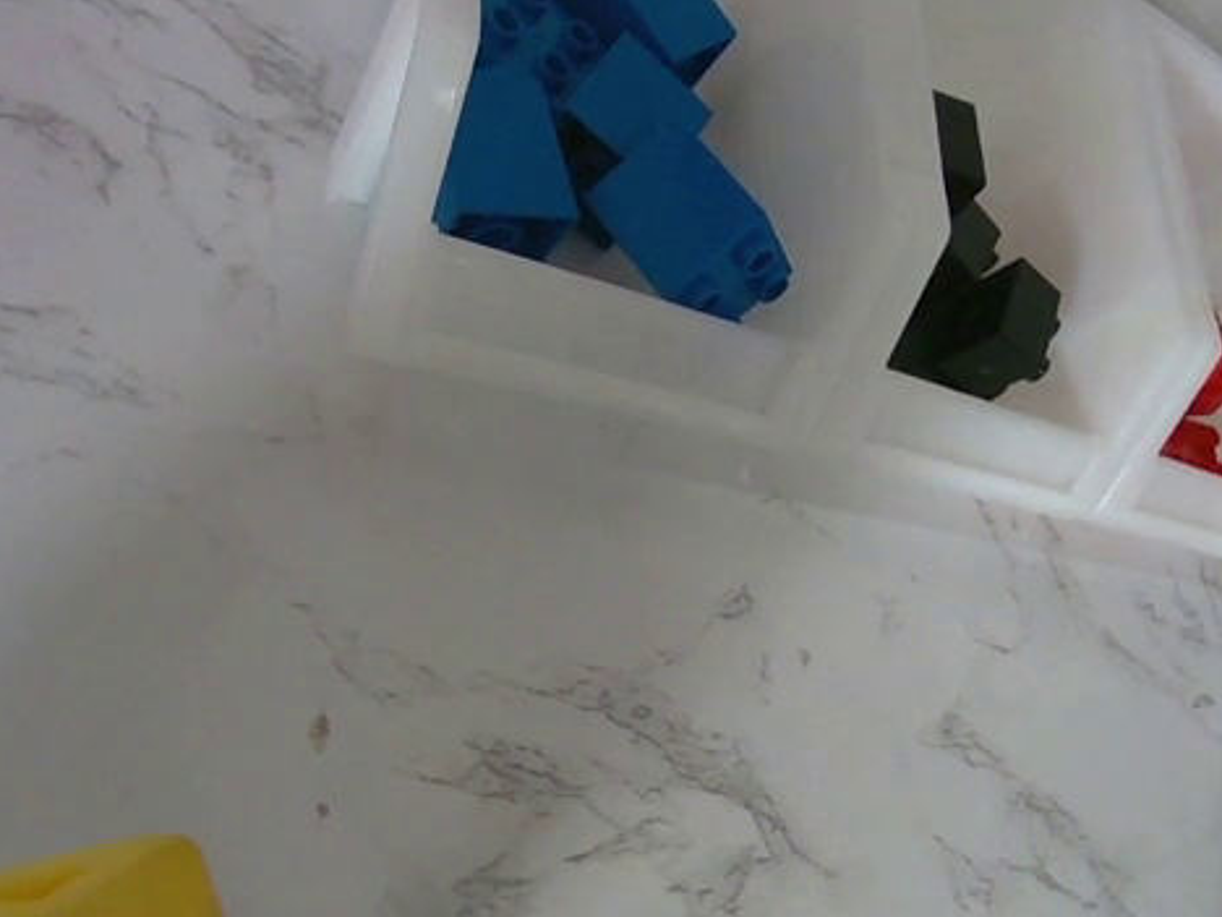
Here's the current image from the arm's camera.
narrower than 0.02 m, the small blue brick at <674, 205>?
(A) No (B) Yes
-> A
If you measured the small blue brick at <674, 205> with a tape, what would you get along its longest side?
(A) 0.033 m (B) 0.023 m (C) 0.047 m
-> C
